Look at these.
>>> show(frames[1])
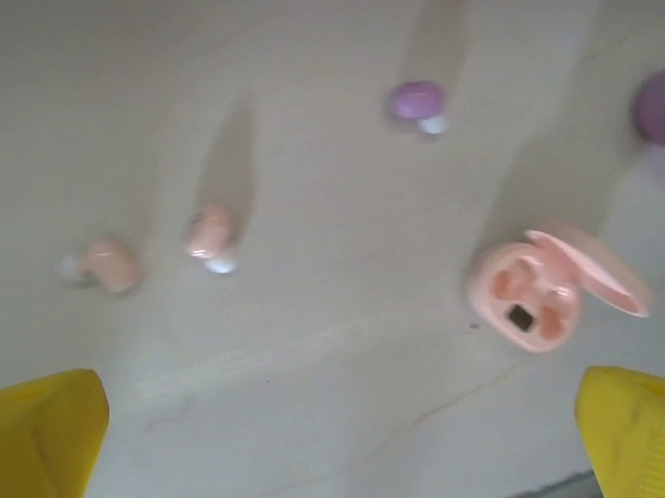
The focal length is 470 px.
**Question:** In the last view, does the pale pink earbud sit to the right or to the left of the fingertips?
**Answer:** Left

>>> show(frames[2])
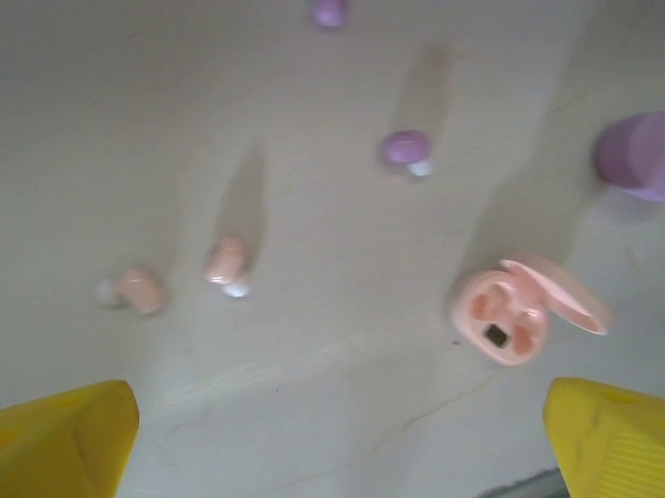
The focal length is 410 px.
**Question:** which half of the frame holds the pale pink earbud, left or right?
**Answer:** Left

